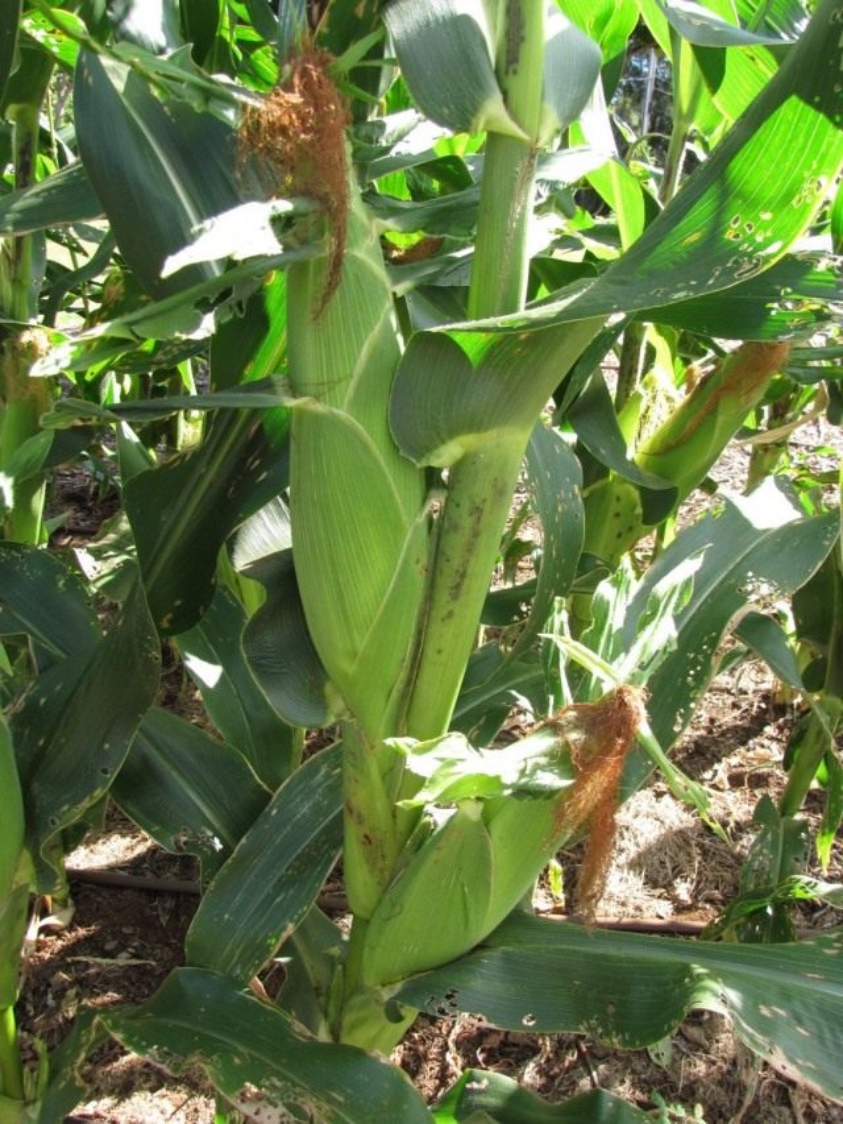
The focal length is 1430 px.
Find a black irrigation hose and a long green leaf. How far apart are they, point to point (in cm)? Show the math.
Black irrigation hose: pixel (341, 904), depth ≈ 108.6 cm
Long green leaf: pixel (84, 724), depth ≈ 76.0 cm
Offset across the image ≈ 21.0 cm
Depth offset = 108.6 − 76.0 = 32.6 cm
Total distance = √(offset across the image² + depth offset²) = √(21.0² + 32.6²) = 38.8 cm
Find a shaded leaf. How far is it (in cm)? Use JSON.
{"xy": [264, 1056], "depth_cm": 71.2}
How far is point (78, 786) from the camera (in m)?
0.746
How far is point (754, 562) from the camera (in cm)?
84.0
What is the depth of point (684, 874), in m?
1.174
